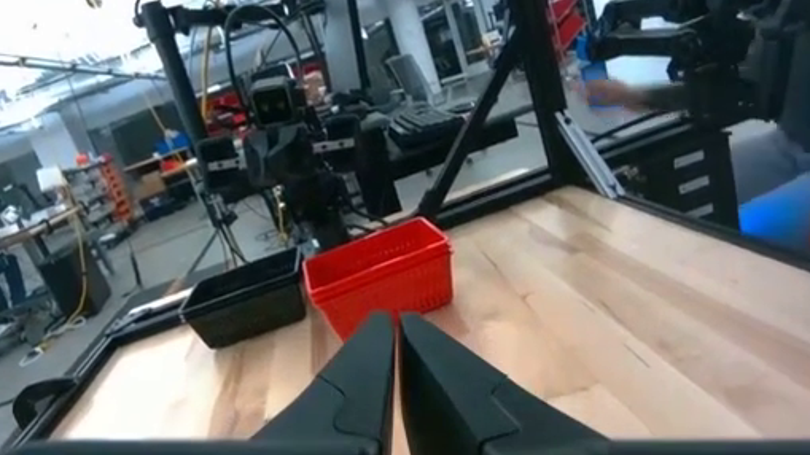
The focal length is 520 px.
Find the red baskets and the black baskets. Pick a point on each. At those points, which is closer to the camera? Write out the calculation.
Red baskets: pixel (379, 272), depth ≈ 52.7 cm
Black baskets: pixel (245, 296), depth ≈ 61.8 cm
Compare the depths: 52.7 < 61.8
Closer to the camera: red baskets
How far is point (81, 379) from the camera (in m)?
0.678
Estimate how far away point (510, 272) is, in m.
0.538
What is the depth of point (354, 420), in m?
0.062
